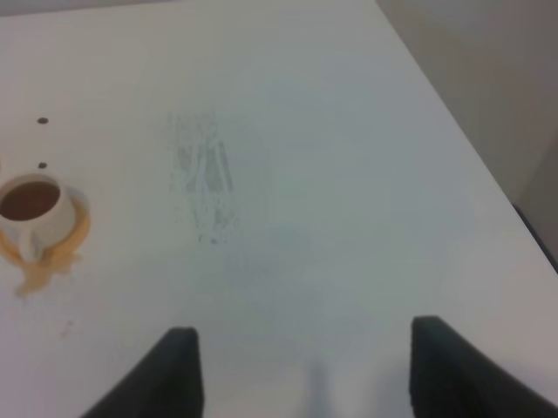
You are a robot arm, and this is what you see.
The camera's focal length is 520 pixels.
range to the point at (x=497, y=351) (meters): 0.364
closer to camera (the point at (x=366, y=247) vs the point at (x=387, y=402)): point at (x=387, y=402)
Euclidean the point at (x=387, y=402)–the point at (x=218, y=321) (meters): 0.126
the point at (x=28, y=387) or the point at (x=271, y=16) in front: point at (x=28, y=387)
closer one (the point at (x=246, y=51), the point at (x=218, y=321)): point at (x=218, y=321)
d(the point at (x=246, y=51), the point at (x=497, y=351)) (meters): 0.407
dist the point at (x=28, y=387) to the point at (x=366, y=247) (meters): 0.350
